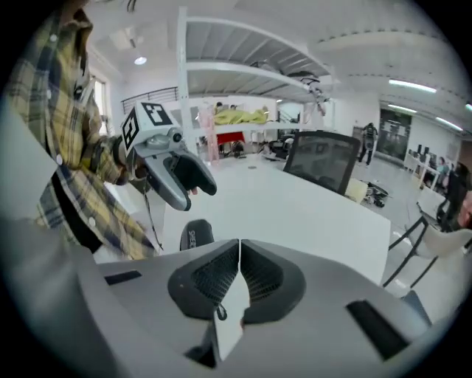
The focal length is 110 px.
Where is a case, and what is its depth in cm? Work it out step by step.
Position in the image: (196, 235)
Endpoints: (180, 237), (211, 229)
Apparent size = sqrt((211 - 180)^2 + (237 - 229)^2) = 32 px
Actual size: about 6.7 cm
Depth = focal length * actual size / apparent size = 110 * 6.7 / 32 = 23.0 cm
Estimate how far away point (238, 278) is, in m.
0.181
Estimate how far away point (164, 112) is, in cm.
17.4
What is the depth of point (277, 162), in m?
1.130
